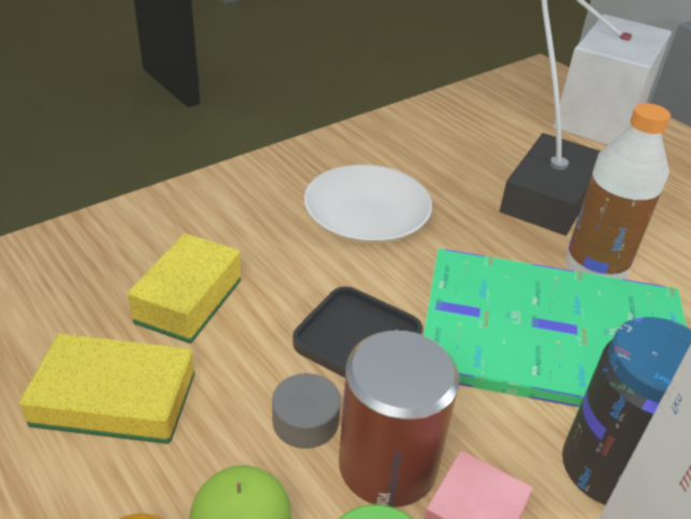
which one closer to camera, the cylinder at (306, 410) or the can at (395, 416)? can
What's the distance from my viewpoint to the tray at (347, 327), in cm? 64.3
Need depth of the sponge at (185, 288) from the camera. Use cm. 61.8
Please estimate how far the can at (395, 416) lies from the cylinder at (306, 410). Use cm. 11.5
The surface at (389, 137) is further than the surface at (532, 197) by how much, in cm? 14.1
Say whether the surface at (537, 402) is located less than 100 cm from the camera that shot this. yes
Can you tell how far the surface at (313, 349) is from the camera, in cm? 61.0
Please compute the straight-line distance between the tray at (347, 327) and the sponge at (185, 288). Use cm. 14.4
